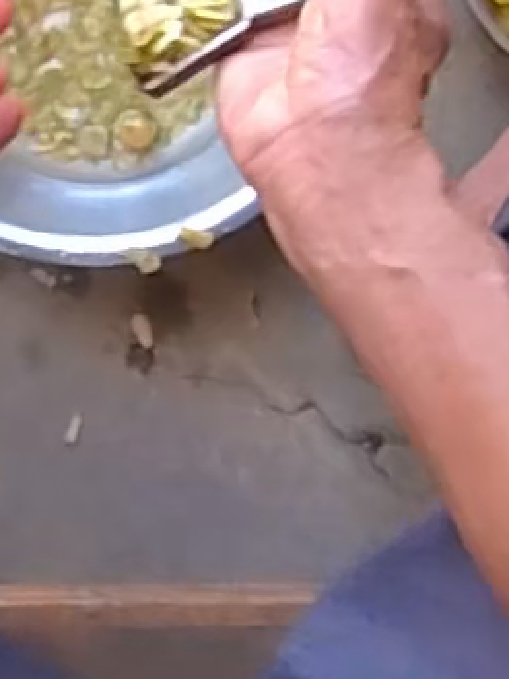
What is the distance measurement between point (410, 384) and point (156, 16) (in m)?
0.173

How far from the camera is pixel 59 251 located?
0.722 meters

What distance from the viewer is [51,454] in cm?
83.4

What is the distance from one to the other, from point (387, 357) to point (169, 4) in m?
0.164

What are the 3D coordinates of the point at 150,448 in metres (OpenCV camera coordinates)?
(-0.075, 0.077, 0.839)

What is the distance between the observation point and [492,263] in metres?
0.370

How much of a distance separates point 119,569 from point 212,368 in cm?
15.7

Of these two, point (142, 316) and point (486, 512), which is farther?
point (142, 316)

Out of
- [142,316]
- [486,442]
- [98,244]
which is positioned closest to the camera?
[486,442]

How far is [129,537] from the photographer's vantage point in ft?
2.755

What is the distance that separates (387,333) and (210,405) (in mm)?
468

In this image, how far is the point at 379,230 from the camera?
1.232ft

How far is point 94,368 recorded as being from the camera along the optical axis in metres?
0.830

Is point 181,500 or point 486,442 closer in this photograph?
point 486,442

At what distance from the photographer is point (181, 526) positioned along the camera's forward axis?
0.841 meters

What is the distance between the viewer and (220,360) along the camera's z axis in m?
0.821

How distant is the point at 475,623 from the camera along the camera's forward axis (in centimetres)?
43.7

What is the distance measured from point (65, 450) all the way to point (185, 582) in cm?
12.5

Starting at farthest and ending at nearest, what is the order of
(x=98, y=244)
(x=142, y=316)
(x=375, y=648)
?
1. (x=142, y=316)
2. (x=98, y=244)
3. (x=375, y=648)

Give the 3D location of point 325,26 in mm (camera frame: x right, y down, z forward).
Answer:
(24, -105, 384)

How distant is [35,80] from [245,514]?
1.117 feet

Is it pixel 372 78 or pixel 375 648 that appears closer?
pixel 372 78

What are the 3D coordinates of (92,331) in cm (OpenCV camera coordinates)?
(-11.6, -0.6, 82.7)
